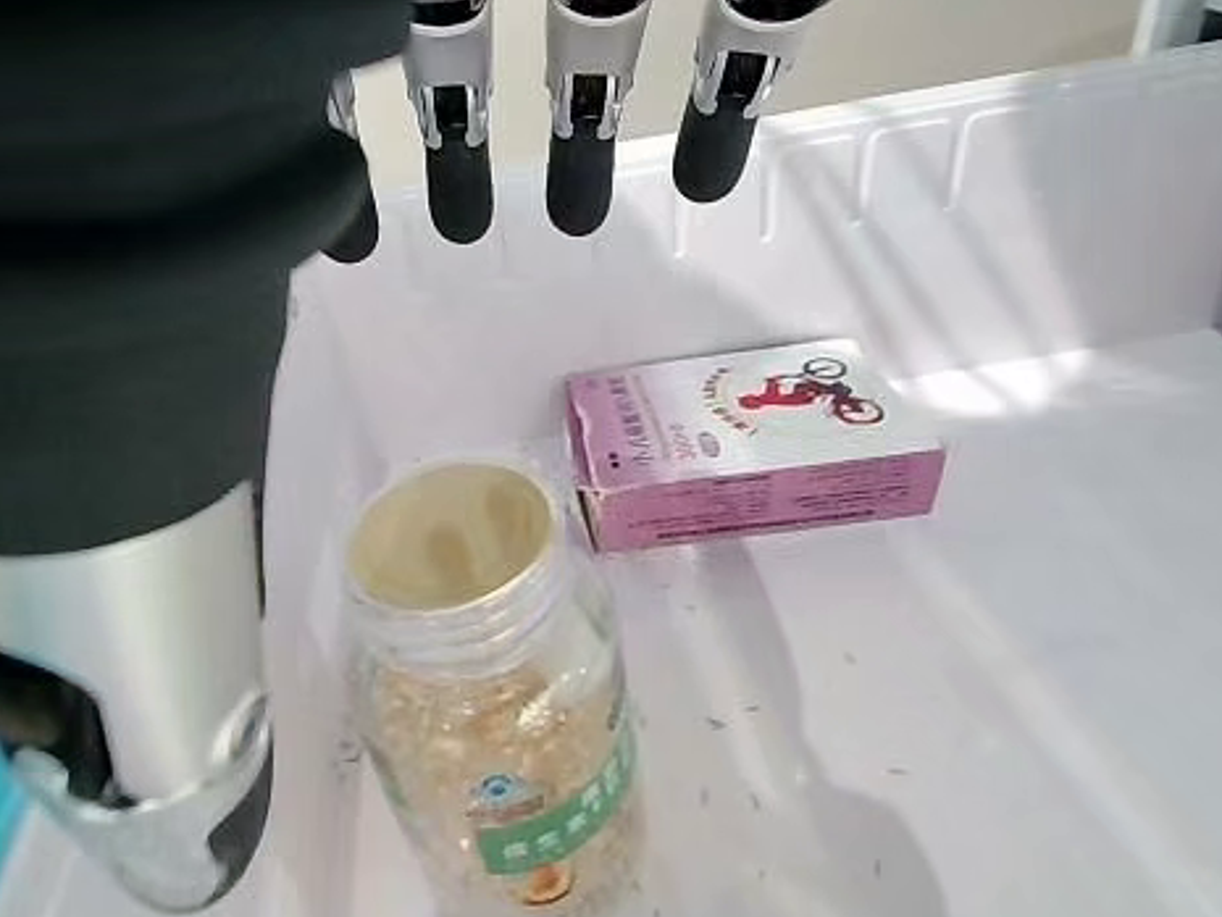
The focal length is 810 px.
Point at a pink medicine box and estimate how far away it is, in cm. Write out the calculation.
Pixel: (747, 447)
Edge pixels: (575, 463), (921, 421)
Apparent size = sqrt((921 - 575)**2 + (463 - 421)**2) = 349 px
Actual size ~ 11.1 cm
Depth = focal length * actual size / apparent size = 810 * 11.1 / 349 = 25.8 cm
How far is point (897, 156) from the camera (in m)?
0.272
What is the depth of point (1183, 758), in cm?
18.7
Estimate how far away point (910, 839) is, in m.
0.181
